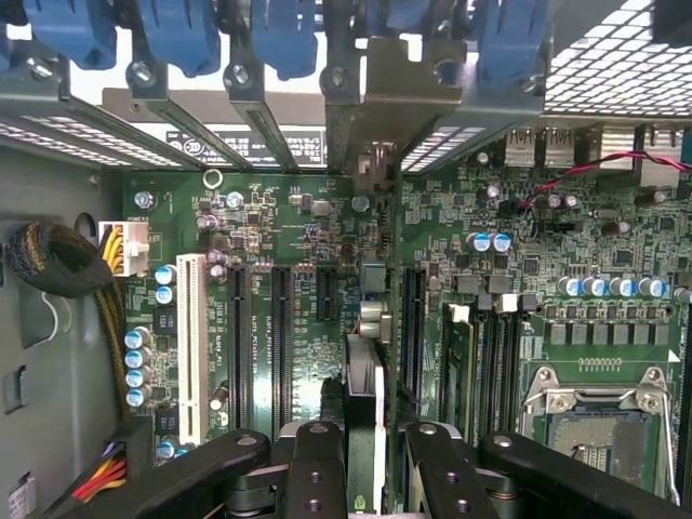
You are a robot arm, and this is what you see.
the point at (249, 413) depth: 8 inches.
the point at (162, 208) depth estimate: 8 inches.
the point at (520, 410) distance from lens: 8 inches.
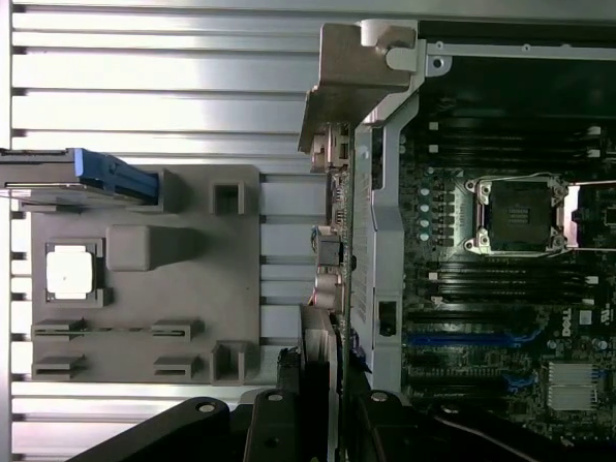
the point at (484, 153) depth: 15 inches.
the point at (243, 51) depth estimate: 16 inches.
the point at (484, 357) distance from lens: 15 inches.
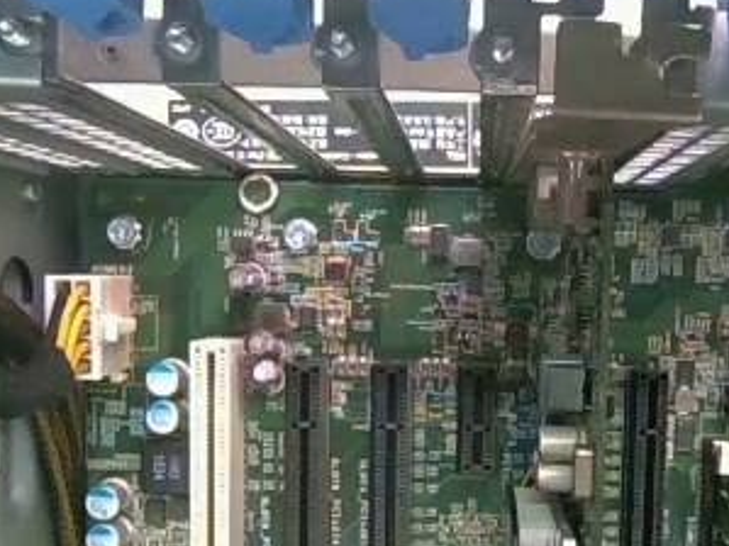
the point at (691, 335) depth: 9 inches.
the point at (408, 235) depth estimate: 9 inches.
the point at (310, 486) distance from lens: 9 inches.
